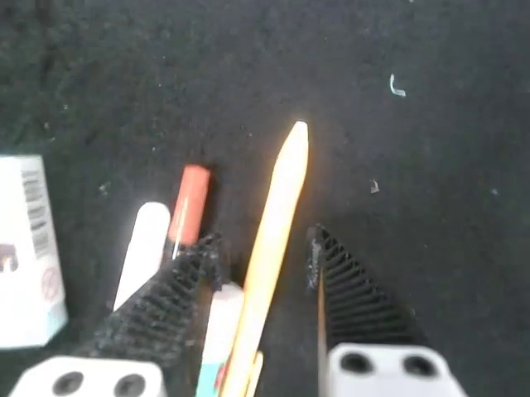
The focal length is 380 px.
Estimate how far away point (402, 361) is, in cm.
7.7
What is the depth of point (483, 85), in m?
0.136
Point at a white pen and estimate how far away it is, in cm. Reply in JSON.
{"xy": [142, 252], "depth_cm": 12.5}
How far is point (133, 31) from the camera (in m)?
0.125
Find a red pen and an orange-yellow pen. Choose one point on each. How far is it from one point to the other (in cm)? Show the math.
Red pen: at (189, 208), depth ≈ 12.5 cm
Orange-yellow pen: at (281, 190), depth ≈ 13.0 cm
Difference in the image plane ≈ 3.2 cm
Depth difference = 13.0 - 12.5 = 0.5 cm
Straight-line distance = √(difference in the image plane² + depth difference²) = √(3.2² + 0.5²) = 3.2 cm
